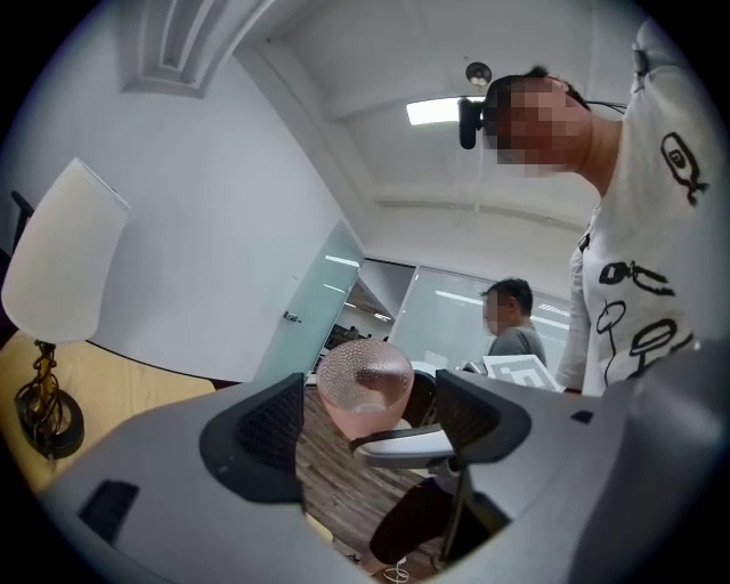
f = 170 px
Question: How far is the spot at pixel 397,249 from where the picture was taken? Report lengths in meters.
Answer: 2.57m

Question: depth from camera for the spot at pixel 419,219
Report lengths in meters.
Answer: 2.61m

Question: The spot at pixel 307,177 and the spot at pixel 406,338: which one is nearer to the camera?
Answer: the spot at pixel 307,177

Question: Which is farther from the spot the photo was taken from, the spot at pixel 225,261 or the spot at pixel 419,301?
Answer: the spot at pixel 419,301

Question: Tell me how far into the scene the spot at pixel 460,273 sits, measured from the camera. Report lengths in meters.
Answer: 2.04m

